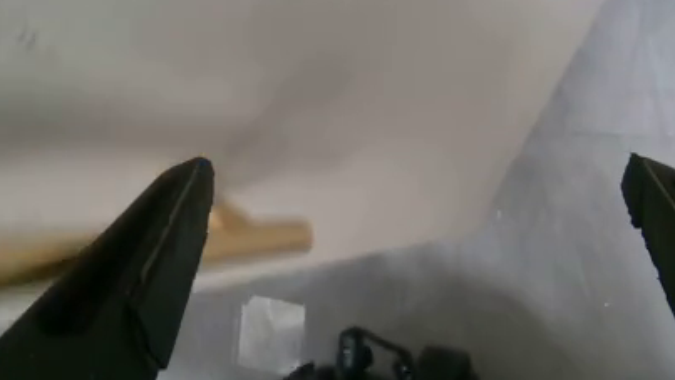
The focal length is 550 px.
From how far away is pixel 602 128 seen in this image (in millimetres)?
655

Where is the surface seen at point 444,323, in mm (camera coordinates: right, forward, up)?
(145, 728, -180)

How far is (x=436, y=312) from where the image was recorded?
2.410 feet

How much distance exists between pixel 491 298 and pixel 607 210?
7.17 inches

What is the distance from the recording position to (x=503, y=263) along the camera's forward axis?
2.269ft

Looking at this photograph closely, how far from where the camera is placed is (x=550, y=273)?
0.661 m

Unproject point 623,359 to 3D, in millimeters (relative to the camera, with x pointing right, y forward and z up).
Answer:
(335, 612, -198)

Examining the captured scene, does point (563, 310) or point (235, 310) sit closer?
point (563, 310)

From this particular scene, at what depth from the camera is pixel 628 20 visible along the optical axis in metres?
0.656

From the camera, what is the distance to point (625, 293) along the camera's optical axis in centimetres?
61.6

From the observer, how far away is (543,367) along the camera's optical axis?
0.661m

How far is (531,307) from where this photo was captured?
67.1 cm

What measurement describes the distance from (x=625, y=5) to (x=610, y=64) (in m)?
0.076

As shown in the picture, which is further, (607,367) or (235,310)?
(235,310)

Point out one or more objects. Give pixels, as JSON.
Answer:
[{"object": "handle", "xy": [47, 261]}, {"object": "door", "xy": [267, 20]}]

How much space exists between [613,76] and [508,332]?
0.352 meters

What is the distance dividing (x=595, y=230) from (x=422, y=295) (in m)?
0.242
